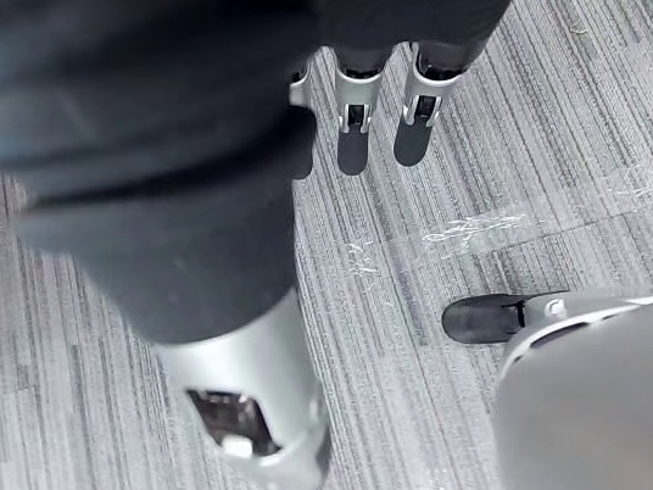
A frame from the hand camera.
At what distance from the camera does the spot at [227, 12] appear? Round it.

0.04 metres.

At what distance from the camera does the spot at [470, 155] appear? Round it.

0.57 metres.

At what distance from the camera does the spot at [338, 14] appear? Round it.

0.06 metres.

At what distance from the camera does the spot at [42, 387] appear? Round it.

0.79 metres.

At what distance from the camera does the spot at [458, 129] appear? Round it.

0.58 metres.

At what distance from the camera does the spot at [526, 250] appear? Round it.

0.54 metres.

